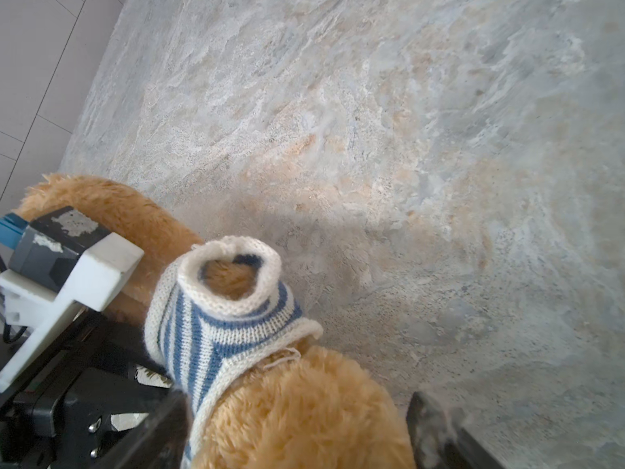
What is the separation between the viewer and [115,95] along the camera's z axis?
1.584ft

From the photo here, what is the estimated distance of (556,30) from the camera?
0.665 ft

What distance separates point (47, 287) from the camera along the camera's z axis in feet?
0.443

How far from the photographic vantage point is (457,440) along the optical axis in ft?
0.224

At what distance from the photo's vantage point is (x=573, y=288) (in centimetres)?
15.9

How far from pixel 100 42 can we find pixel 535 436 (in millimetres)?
901

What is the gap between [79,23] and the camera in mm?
570

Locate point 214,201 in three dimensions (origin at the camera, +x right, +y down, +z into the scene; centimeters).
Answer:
(-11.0, -3.3, 29.8)

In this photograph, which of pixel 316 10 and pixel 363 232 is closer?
pixel 363 232

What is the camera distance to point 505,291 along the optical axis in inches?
6.71

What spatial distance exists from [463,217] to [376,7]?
0.210m

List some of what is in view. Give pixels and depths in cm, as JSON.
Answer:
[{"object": "blue-and-white striped shirt", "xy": [212, 326], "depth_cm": 10.9}]

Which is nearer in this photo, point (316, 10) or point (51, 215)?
point (51, 215)

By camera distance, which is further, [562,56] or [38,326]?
[562,56]

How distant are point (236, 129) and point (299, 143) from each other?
0.093 meters

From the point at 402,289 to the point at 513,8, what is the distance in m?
0.207

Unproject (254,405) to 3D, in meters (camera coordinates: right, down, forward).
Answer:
(-0.021, 0.058, 0.094)

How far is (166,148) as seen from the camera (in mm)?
368
